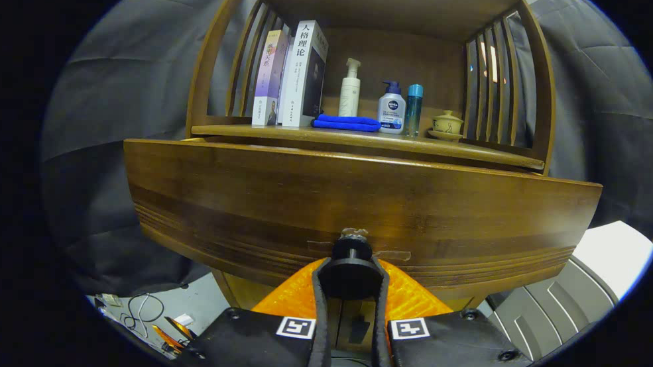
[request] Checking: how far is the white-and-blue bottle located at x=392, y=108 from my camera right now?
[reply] ~47 cm
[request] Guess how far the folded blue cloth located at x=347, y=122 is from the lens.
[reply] ~45 cm
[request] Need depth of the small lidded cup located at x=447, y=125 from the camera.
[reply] ~46 cm
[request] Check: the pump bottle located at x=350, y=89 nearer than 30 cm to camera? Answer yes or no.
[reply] no
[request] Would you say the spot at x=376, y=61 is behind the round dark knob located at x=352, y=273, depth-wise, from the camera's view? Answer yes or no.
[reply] yes
